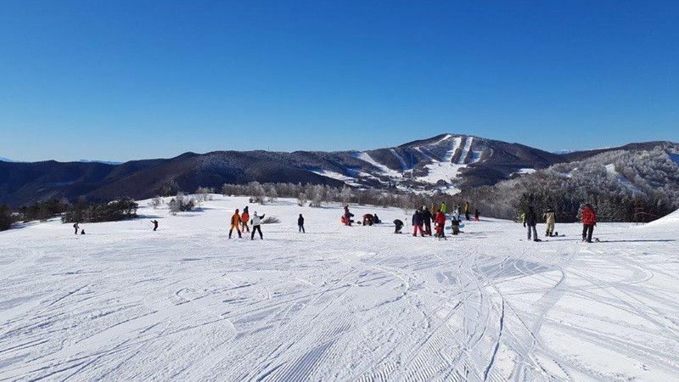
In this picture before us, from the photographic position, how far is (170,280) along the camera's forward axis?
966 cm

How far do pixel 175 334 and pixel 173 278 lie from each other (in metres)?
4.37

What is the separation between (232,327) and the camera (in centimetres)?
615

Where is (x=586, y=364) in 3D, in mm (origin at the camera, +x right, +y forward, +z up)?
(2908, 4730, -2040)

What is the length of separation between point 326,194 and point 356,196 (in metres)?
7.67

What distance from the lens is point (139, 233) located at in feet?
83.9

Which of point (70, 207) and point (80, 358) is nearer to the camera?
point (80, 358)

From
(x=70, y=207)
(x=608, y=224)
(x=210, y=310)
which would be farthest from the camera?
(x=70, y=207)

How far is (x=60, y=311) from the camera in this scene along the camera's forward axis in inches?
274

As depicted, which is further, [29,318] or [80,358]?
[29,318]

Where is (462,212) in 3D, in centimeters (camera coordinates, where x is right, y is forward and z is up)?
(1432, 4700, -253)

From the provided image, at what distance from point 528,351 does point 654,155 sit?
269ft

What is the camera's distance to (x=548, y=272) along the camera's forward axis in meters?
10.4

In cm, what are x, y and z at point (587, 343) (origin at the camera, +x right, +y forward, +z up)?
(333, 540, -205)

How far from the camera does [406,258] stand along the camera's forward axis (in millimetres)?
13188

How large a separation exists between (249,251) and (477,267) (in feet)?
27.2

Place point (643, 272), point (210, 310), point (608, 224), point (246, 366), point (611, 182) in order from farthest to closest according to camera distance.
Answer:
point (611, 182)
point (608, 224)
point (643, 272)
point (210, 310)
point (246, 366)

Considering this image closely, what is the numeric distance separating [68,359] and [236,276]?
5.35 m

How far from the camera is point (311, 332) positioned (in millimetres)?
5938

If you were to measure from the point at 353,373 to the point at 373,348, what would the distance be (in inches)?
31.6

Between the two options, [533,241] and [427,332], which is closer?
[427,332]

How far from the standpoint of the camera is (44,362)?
189 inches

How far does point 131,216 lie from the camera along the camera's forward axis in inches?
1606
